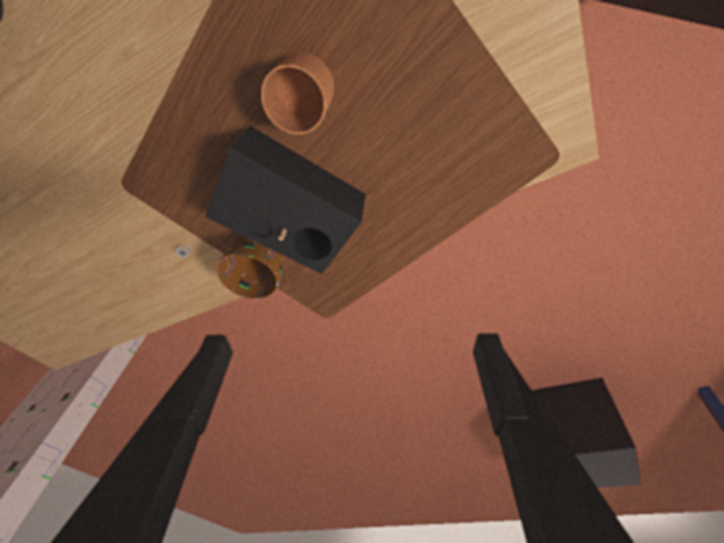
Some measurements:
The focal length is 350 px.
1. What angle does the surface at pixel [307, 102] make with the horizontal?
0°
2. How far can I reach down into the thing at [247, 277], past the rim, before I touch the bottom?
2.7 inches
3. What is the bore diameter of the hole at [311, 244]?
2.1 inches
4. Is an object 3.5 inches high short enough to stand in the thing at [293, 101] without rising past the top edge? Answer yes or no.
no
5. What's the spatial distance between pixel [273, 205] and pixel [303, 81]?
5.6 inches
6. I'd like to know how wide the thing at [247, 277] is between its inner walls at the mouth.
3.4 inches
